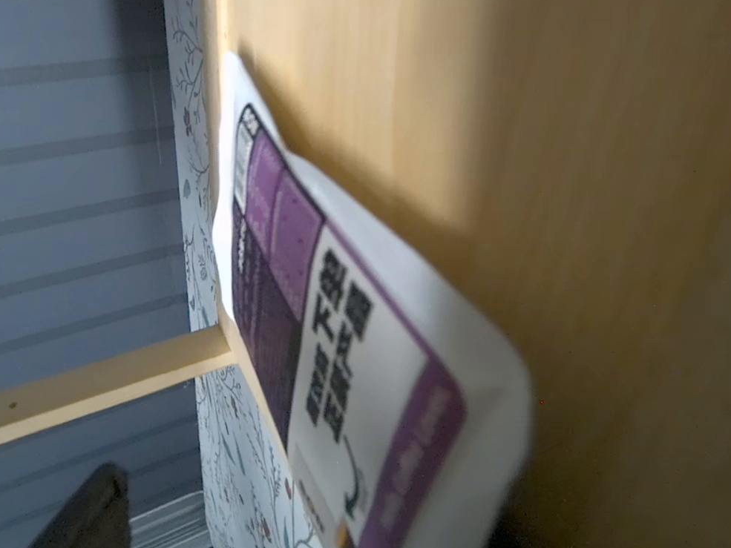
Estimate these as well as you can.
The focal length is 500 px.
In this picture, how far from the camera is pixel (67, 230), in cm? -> 39.7
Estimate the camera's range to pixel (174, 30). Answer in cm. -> 31.0
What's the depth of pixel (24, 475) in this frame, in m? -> 0.509
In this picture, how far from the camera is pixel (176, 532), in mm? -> 655
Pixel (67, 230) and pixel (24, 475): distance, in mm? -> 282
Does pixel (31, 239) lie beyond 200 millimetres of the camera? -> yes
